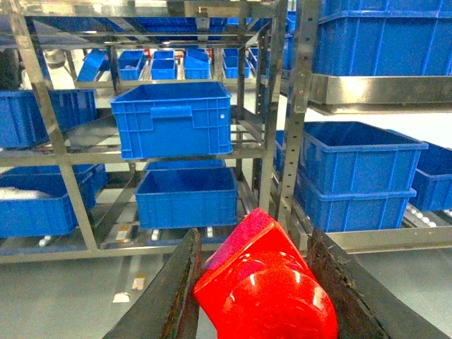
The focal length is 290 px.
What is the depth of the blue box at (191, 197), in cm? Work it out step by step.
Physical size ≈ 40.7 cm
Opposite edges: (136, 199), (237, 196)
Apparent size = √((237 - 136)² + (199 - 196)²) = 101 px
Distance from the camera = focal length · physical size / apparent size = 290 · 40.7 / 101 = 116.9 cm
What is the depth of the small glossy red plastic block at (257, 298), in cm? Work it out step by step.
Physical size ≈ 2.8 cm
Opposite edges: (215, 326), (307, 266)
Apparent size = √((307 - 215)² + (326 - 266)²) = 110 px
Distance from the camera = focal length · physical size / apparent size = 290 · 2.8 / 110 = 7.4 cm
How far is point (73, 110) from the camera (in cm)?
124.8
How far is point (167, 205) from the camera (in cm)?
117.3
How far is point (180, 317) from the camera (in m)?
0.07
